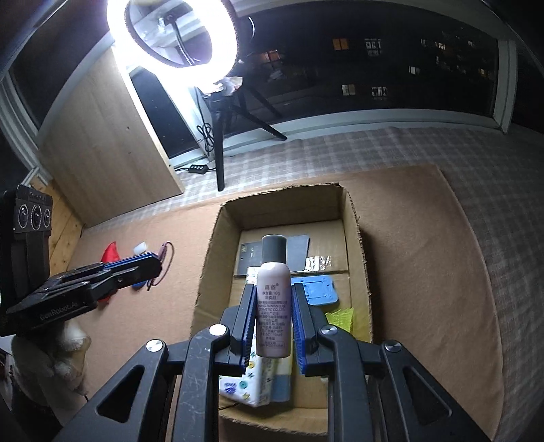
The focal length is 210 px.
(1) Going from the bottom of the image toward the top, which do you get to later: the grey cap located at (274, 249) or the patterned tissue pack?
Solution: the grey cap
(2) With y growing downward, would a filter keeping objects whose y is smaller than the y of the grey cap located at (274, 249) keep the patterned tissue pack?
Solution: no
